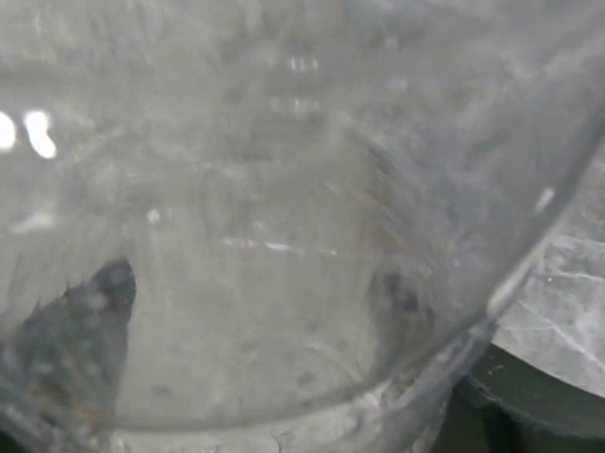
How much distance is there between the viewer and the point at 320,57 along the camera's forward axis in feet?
0.925

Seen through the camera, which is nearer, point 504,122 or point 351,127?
point 504,122

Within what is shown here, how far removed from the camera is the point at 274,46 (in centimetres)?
28.5

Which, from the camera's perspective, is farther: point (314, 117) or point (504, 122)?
point (314, 117)

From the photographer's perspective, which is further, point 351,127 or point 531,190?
point 351,127

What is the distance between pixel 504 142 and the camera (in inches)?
10.22

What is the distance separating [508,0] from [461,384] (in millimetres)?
227

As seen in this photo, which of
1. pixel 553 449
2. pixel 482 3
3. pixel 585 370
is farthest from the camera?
pixel 482 3

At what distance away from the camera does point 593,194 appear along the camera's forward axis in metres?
0.244

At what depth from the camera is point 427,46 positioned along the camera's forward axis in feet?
0.895

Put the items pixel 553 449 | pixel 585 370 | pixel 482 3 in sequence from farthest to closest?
1. pixel 482 3
2. pixel 585 370
3. pixel 553 449

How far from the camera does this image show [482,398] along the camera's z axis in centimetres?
8.0

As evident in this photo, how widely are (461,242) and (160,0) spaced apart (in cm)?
19.8

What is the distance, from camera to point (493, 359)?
3.76 inches

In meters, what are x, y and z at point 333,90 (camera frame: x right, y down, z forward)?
(0.014, -0.064, 0.282)

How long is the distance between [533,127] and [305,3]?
11.8 cm

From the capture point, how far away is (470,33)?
0.883 feet

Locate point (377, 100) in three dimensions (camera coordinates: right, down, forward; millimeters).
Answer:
(34, -58, 277)

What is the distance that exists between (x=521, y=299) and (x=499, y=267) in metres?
0.016

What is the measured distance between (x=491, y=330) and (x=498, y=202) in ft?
0.178

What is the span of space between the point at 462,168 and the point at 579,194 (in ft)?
0.156

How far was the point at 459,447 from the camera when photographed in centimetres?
8.5

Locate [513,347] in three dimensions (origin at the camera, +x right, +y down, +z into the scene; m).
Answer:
(0.088, 0.050, 0.254)
